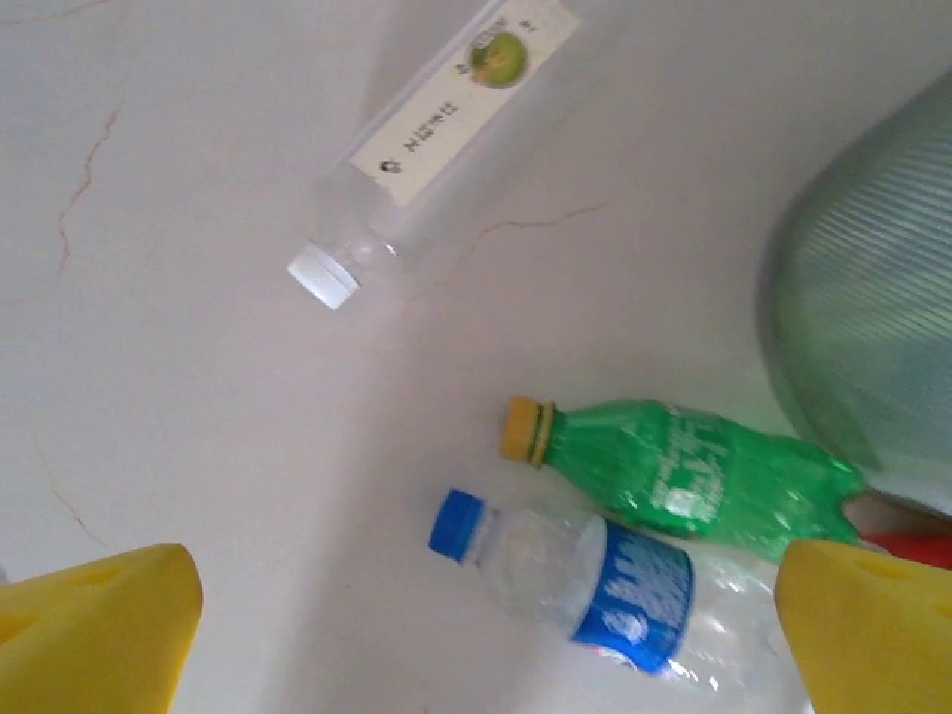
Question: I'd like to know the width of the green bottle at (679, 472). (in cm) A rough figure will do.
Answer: 5

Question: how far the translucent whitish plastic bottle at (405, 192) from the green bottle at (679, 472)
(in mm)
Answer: 167

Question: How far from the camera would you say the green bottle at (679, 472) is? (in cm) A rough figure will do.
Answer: 25

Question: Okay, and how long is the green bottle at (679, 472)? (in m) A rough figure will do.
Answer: 0.15

